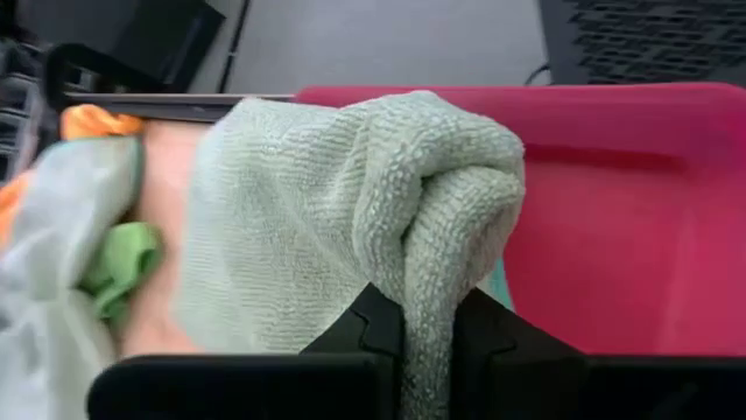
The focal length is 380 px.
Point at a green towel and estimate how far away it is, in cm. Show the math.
Position in the image: (128, 256)
Edge pixels: (96, 309), (147, 224)
Size in pixels = √((147 - 96)² + (309 - 224)²) = 99 px
Physical size ≈ 9.4 cm
Depth = focal length · physical size / size in pixels = 380 · 9.4 / 99 = 36.1 cm
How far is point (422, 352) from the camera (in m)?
0.071
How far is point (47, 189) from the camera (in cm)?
39.1
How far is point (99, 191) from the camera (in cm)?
36.5
